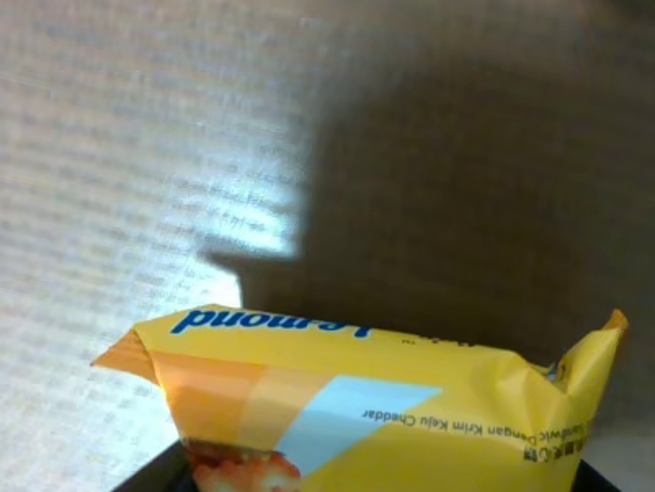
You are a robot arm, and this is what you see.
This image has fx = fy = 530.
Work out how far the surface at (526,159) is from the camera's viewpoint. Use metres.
It's 0.080 m away.

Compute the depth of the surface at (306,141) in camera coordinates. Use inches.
Estimated at 3.4 in.

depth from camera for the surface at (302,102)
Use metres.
0.085 m or so.

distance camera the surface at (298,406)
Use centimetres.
The depth is 6.5 cm.

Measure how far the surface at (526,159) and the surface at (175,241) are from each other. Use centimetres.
Straight line: 6.1 cm.

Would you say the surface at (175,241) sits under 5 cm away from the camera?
nope

